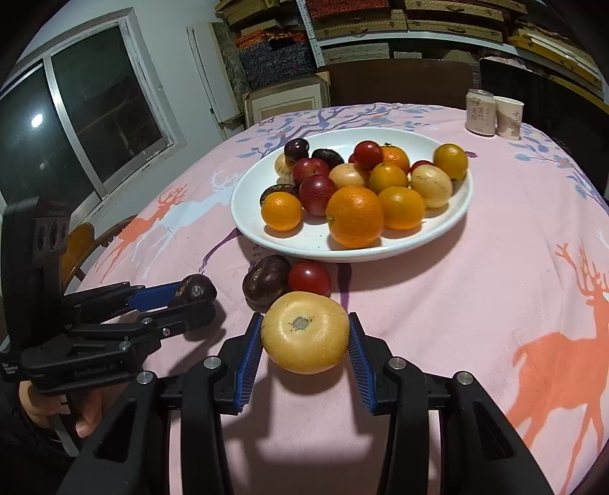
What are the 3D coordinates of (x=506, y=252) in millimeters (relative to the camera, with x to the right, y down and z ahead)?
(170, -6, 146)

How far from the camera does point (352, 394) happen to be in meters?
0.117

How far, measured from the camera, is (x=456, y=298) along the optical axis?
5.43 inches

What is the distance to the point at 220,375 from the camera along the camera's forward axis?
0.072 m

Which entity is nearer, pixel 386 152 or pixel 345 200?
pixel 345 200

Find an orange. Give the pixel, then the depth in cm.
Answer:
[355, 221], 15.7 cm

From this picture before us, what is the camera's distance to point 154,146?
108.5 cm

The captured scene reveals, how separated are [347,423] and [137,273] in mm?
295

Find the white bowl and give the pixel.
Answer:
(304, 245)

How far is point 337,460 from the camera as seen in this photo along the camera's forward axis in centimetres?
9.1

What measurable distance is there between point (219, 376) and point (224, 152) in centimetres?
53.2

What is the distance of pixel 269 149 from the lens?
1.408ft

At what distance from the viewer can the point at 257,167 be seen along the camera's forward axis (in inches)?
11.23

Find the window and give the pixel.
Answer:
(87, 115)

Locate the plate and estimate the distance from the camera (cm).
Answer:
(244, 213), 22.8 cm

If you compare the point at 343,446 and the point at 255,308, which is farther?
the point at 255,308

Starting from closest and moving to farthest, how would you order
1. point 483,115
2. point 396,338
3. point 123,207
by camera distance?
point 396,338 → point 483,115 → point 123,207

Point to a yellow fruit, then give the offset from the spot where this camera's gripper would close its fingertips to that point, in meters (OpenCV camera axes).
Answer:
(306, 337), offset (-0.001, -0.003, -0.032)

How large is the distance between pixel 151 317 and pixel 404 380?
0.135m

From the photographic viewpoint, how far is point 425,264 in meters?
0.165

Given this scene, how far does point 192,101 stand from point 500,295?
65.26 inches

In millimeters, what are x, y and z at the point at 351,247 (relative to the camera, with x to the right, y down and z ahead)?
(34, -9, 172)
